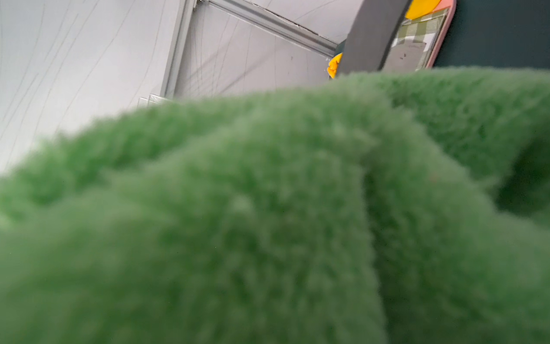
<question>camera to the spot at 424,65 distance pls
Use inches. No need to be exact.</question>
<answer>18 in.</answer>
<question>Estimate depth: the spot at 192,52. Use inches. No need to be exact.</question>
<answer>29 in.</answer>
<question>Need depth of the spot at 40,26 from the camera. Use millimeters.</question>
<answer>643 mm.</answer>
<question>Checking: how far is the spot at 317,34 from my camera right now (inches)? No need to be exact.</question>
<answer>32 in.</answer>
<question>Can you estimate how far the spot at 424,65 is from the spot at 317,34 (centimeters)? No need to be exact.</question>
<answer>42 cm.</answer>
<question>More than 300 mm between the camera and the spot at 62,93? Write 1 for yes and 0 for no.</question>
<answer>1</answer>
